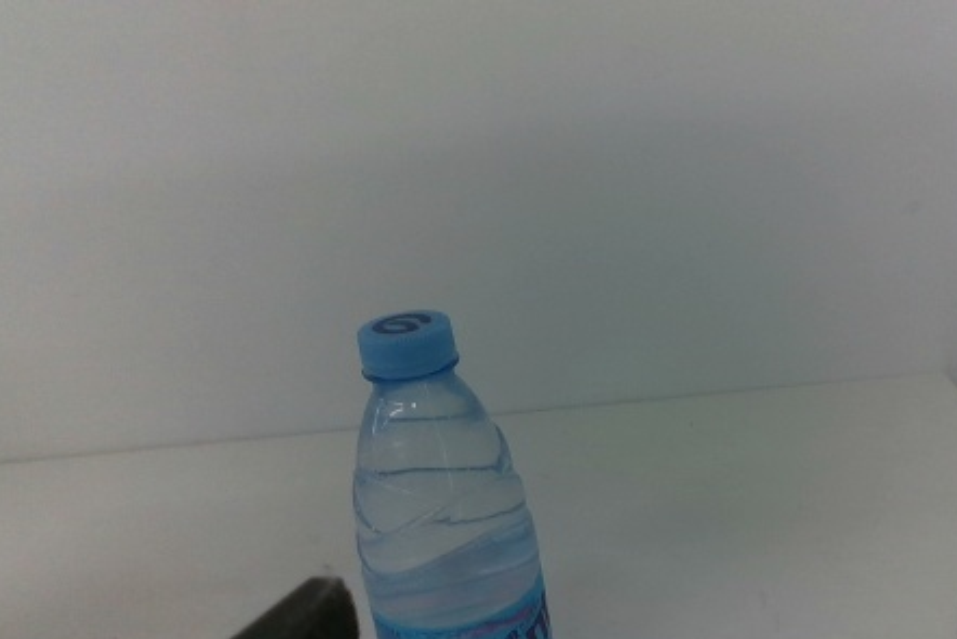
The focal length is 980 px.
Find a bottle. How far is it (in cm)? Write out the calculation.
Position in the image: (444, 523)
Edge pixels: (357, 546), (530, 514)
Apparent span = sqrt((530 - 357)**2 + (546 - 514)**2) = 176 px
Real span ~ 6.3 cm
Distance from the camera = focal length * real span / apparent span = 980 * 6.3 / 176 = 35.1 cm
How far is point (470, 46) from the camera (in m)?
0.571
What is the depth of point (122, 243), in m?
0.619
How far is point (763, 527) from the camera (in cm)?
50.0
